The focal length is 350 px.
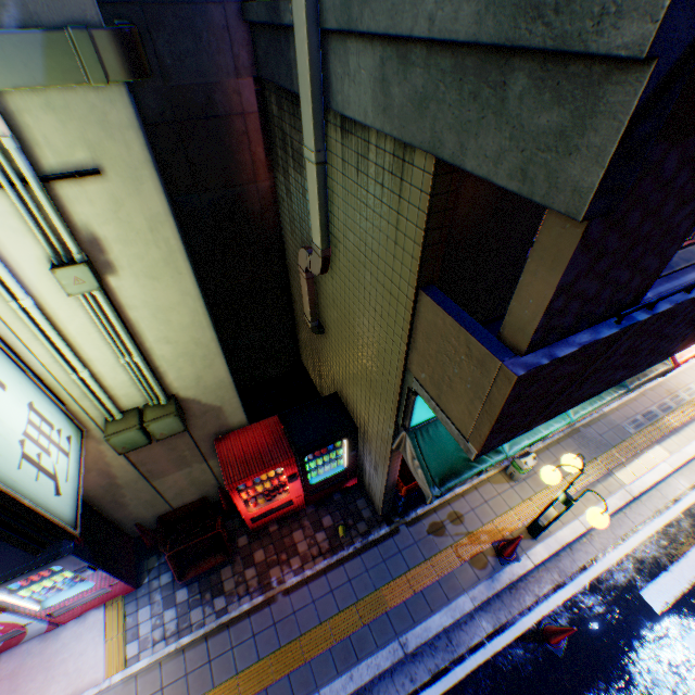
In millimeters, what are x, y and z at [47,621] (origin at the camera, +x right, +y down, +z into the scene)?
(-4715, 4306, 5457)

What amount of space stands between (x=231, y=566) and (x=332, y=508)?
81.5 inches

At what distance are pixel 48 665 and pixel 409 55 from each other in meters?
9.01

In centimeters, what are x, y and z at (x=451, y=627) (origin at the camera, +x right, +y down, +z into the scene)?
(173, 468, 581)

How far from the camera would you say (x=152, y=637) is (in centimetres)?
561

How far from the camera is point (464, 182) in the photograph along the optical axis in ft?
9.21

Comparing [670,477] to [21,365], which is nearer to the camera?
[21,365]

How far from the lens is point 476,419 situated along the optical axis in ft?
9.79

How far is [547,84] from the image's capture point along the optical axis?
5.04 ft

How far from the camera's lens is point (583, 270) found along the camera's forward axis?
212 centimetres

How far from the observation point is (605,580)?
20.6ft

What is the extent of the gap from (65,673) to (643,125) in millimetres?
8930

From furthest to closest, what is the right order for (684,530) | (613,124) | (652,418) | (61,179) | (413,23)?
(652,418) → (684,530) → (61,179) → (413,23) → (613,124)

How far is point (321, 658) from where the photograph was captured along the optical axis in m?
5.40

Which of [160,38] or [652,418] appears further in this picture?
[652,418]

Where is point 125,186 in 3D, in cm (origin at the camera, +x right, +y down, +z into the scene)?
(-201, -146, 315)

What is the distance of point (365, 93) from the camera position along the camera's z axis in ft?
9.20

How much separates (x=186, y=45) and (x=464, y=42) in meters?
4.61

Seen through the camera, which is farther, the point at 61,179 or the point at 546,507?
the point at 546,507

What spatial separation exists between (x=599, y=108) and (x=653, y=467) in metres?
9.12

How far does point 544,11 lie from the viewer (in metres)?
1.39

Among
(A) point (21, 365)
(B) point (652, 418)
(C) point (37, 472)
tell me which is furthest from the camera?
(B) point (652, 418)

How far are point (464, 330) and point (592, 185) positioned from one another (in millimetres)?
1374
